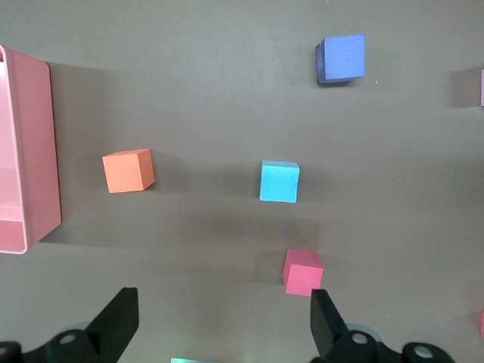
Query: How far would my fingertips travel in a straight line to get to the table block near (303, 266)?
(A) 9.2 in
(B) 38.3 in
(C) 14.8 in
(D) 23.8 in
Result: (C) 14.8 in
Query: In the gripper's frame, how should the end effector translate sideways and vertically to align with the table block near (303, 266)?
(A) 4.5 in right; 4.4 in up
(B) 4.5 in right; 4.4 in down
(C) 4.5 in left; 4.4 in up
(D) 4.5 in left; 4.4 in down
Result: (B) 4.5 in right; 4.4 in down
